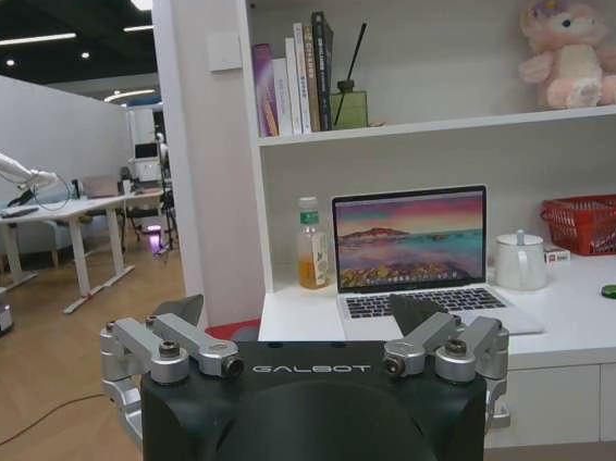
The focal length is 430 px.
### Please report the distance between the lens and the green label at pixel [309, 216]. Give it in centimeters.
approx. 94.7 cm

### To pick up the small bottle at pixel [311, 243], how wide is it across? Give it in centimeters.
approx. 6.5 cm

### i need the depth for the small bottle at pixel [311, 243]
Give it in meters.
approx. 0.938 m

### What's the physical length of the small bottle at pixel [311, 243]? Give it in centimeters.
approx. 20.4 cm

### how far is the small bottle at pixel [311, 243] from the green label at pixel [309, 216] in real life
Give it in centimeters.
approx. 5.8 cm

